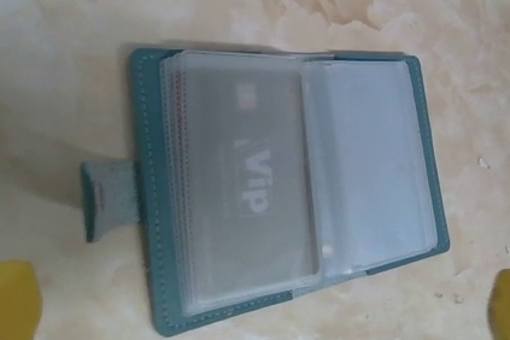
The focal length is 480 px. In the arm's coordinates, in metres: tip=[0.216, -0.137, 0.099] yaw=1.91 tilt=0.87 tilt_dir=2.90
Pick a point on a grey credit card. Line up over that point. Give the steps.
Grey credit card: at (248, 220)
Going straight down, the gripper lands at: (127, 262)
Gap right in the image ≈ 0.043 m
Gap up in the image ≈ 0.016 m
Image right, in the arm's axes = (cos(yaw), sin(yaw)) = (cos(1.91), sin(1.91)) = (-0.333, 0.943)
Image up, in the arm's axes = (-sin(yaw), cos(yaw)) = (-0.943, -0.333)
Move = gap right × image right + gap up × image up = 0.043 × (-0.333, 0.943) + 0.016 × (-0.943, -0.333) = (-0.029, 0.035) m
Target = tip + move = (0.216, -0.137) + (-0.029, 0.035) = (0.187, -0.102) m
Distance to move = √((-0.029)² + 0.035²) = 0.045 m
Lined up to begin with (within 0.02 m)? 0.045 ≥ 0.02, so no
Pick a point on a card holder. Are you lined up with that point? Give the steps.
Card holder: at (288, 175)
Going straight down, the gripper lands at: (127, 262)
Gap right in the image ≈ 0.061 m
Gap up in the image ≈ 0.034 m
Image right, in the arm's axes = (cos(yaw), sin(yaw)) = (cos(1.91), sin(1.91)) = (-0.333, 0.943)
Image up, in the arm's axes = (-sin(yaw), cos(yaw)) = (-0.943, -0.333)
Move = gap right × image right + gap up × image up = 0.061 × (-0.333, 0.943) + 0.034 × (-0.943, -0.333) = (-0.052, 0.046) m
Target = tip + move = (0.216, -0.137) + (-0.052, 0.046) = (0.164, -0.091) m
Distance to move = √((-0.052)² + 0.046²) = 0.069 m
Lined up (within 0.02 m)? 0.069 ≥ 0.02, so no
